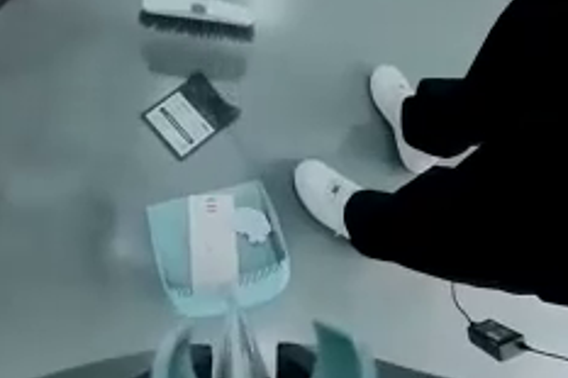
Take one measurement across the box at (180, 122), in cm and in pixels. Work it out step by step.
Physical span: about 17.3 cm
Edges: (158, 140), (217, 93)
Span in pixels = sqrt((217 - 158)^2 + (140 - 93)^2) = 75 px
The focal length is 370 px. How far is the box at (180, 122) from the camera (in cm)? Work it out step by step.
Depth = focal length * physical span / span in pixels = 370 * 17.3 / 75 = 85.3 cm
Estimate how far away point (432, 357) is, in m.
0.757
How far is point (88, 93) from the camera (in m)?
0.797
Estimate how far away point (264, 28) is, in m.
0.900
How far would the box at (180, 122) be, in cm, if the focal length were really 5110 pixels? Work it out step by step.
Depth = focal length * physical span / span in pixels = 5110 * 17.3 / 75 = 1178.7 cm
